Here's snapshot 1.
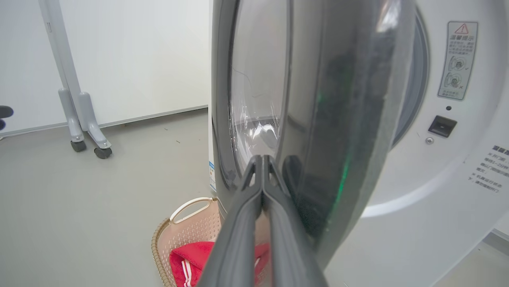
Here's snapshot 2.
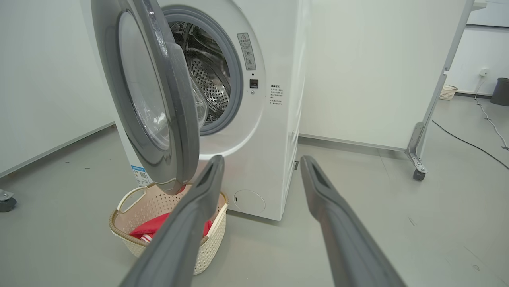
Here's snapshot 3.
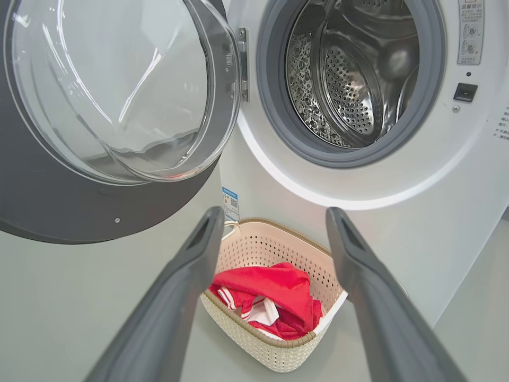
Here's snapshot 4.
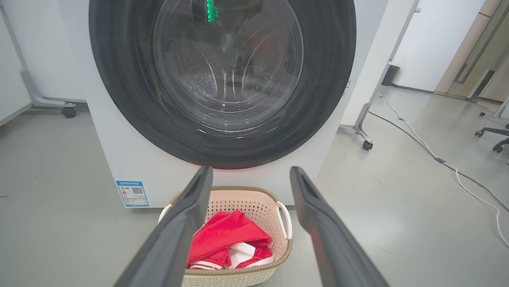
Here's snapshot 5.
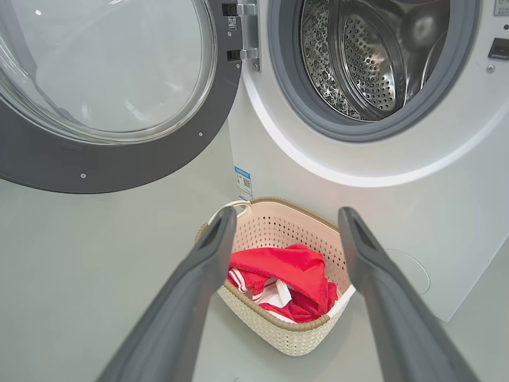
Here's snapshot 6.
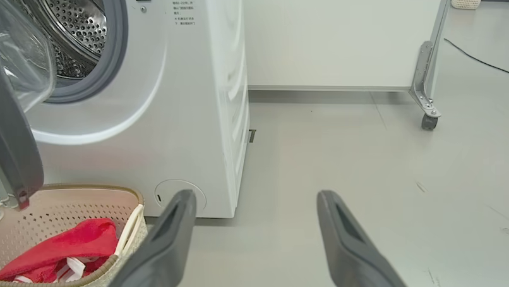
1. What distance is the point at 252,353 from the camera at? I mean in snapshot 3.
17.0 inches
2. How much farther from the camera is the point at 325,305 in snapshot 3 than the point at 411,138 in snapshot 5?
6.8 inches
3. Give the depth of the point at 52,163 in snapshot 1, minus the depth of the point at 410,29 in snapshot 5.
6.3 inches
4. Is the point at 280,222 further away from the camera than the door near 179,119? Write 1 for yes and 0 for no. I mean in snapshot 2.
1
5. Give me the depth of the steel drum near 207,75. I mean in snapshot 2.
30.5 inches
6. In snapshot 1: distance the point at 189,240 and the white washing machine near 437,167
18.9 inches
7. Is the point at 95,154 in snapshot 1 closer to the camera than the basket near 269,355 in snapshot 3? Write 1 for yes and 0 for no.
0
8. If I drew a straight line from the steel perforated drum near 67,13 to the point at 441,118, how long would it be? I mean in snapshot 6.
42.0 inches
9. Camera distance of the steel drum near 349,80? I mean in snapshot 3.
27.6 inches
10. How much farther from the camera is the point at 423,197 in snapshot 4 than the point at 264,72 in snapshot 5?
12.8 inches
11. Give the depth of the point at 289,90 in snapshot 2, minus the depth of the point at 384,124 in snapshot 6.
-21.6 inches
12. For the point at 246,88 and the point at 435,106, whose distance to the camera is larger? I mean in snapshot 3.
The point at 246,88
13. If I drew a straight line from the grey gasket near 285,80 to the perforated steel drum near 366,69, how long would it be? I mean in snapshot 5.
12.7 inches
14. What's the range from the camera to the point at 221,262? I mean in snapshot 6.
21.9 inches
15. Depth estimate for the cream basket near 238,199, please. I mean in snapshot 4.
21.2 inches
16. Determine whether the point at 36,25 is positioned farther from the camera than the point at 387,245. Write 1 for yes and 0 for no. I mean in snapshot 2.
1
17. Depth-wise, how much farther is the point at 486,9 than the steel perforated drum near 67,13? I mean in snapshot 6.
55.3 inches
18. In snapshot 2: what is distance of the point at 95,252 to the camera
21.4 inches
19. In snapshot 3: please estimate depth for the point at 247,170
23.9 inches
